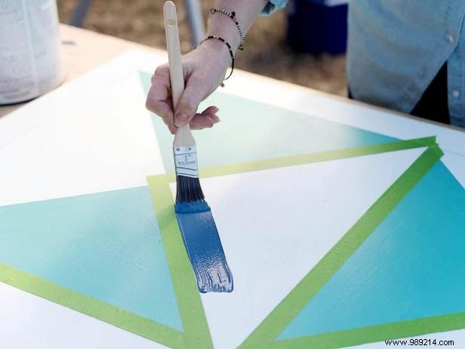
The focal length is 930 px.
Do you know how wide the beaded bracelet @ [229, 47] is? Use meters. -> 0.06
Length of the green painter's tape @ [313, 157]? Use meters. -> 0.35
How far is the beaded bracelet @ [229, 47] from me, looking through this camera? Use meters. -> 1.24
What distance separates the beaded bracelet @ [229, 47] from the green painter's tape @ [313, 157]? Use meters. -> 0.18
